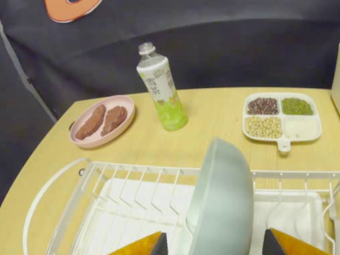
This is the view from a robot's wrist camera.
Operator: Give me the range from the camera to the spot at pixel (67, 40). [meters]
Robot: around 0.666 m
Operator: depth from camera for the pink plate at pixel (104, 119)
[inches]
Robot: around 24.5 in
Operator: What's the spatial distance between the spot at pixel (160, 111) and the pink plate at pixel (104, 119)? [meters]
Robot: around 0.229 m
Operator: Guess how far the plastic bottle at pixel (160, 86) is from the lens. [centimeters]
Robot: around 42.3 cm
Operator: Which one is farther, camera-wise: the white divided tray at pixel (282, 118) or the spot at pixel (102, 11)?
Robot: the spot at pixel (102, 11)
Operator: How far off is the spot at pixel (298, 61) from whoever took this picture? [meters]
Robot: around 0.507 m
